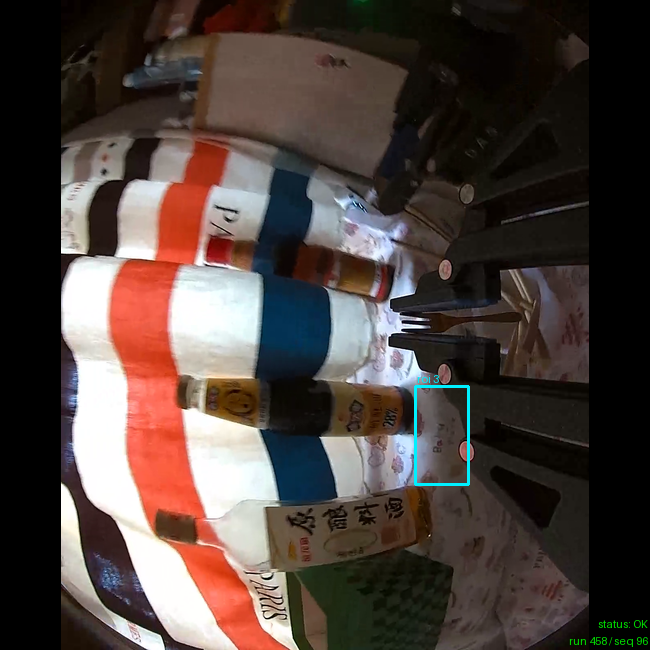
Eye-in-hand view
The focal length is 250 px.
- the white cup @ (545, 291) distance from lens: 6.5 inches
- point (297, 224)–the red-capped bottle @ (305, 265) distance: 2.3 inches
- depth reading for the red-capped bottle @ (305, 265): 12.1 inches
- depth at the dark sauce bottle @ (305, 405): 8.7 inches
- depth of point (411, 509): 7.4 inches
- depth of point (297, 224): 12.1 inches
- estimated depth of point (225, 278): 8.1 inches
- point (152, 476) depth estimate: 5.9 inches
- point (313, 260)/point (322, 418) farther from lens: point (313, 260)
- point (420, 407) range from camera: 9.7 inches
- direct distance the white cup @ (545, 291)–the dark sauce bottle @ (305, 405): 9.8 inches
